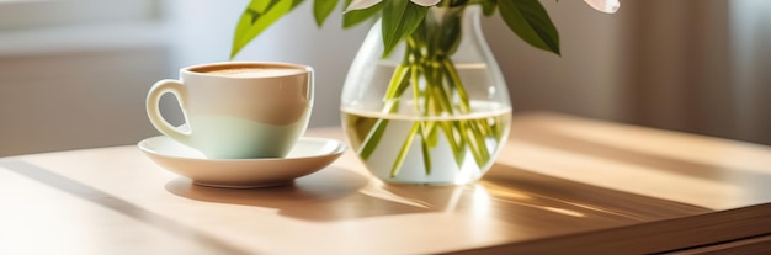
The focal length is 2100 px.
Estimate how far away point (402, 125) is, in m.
1.538
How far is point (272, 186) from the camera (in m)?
1.563
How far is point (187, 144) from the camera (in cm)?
157.6
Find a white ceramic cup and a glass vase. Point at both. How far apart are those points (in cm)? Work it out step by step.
White ceramic cup: pixel (238, 107), depth ≈ 153.4 cm
Glass vase: pixel (427, 102), depth ≈ 153.8 cm
Offset in the image plane ≈ 13.9 cm
Depth offset = 153.8 - 153.4 = 0.4 cm
Distance = sqrt(offset in the image plane^2 + depth offset^2) = sqrt(13.9^2 + 0.4^2) = 13.9 cm
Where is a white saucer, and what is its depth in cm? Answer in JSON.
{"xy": [244, 168], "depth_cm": 153.2}
